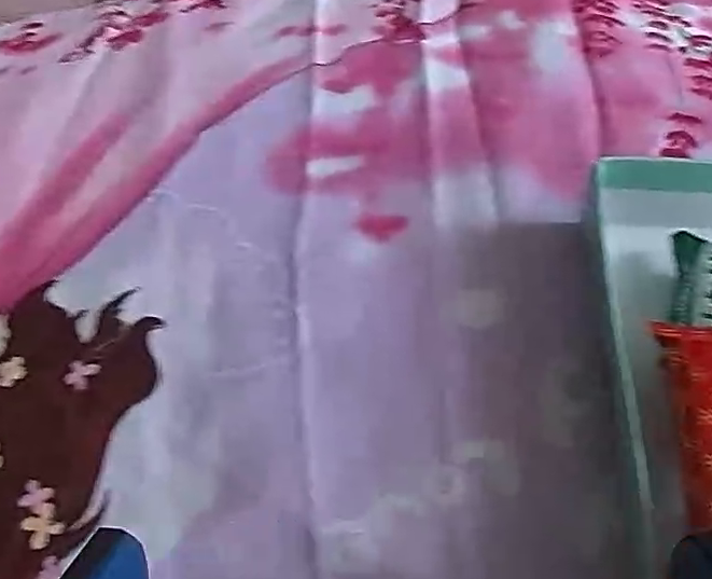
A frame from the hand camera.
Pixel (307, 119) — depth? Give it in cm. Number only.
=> 26
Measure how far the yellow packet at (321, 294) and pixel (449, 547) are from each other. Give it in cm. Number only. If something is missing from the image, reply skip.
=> skip
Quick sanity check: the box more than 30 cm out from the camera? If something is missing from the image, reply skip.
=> no
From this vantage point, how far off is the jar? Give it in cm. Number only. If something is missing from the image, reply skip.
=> skip
